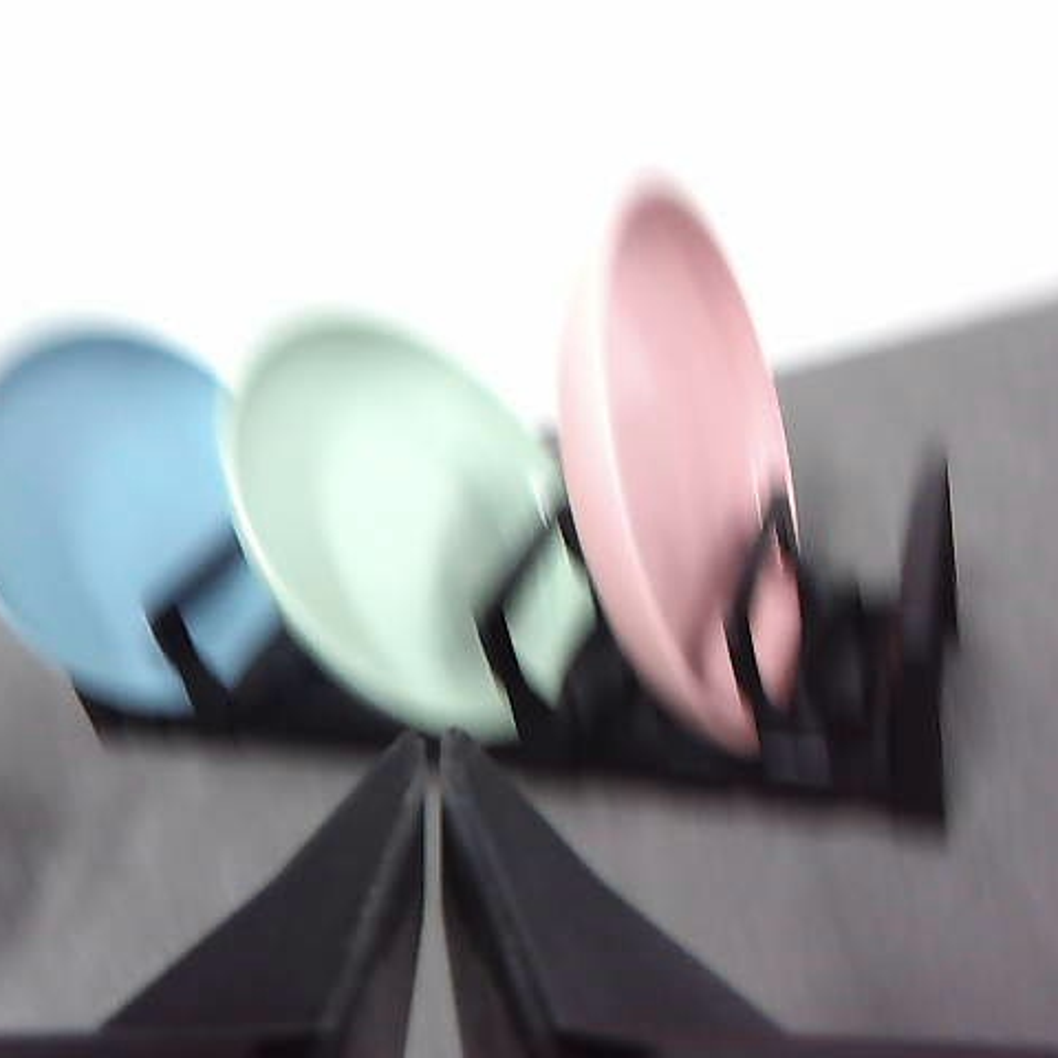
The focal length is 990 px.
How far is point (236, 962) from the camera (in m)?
0.074
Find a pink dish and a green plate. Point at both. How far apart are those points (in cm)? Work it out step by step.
Pink dish: pixel (671, 417), depth: about 40.1 cm
Green plate: pixel (389, 483), depth: about 46.2 cm
Difference across the image: about 11.8 cm
Depth difference = 46.2 - 40.1 = 6.1 cm
Distance = sqrt(difference across the image^2 + depth difference^2) = sqrt(11.8^2 + 6.1^2) = 13.3 cm
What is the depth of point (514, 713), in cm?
40.1
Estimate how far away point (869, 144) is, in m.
0.659
